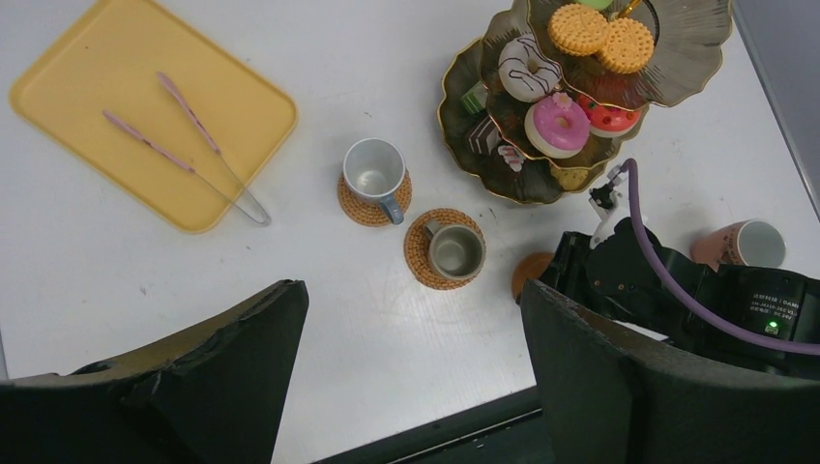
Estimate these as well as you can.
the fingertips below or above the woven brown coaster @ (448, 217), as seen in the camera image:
below
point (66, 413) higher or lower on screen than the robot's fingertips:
lower
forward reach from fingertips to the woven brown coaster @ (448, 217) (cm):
29.6
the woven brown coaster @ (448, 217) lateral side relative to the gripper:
right
